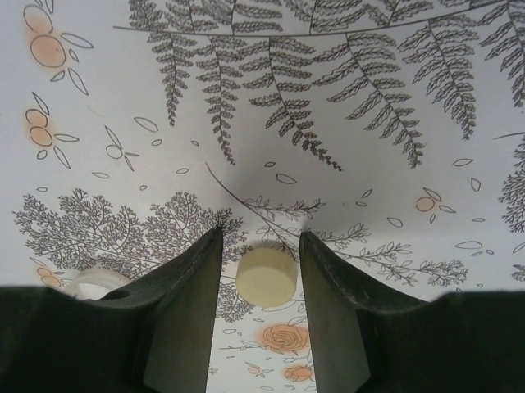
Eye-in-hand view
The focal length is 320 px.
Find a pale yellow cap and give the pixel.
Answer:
(267, 277)
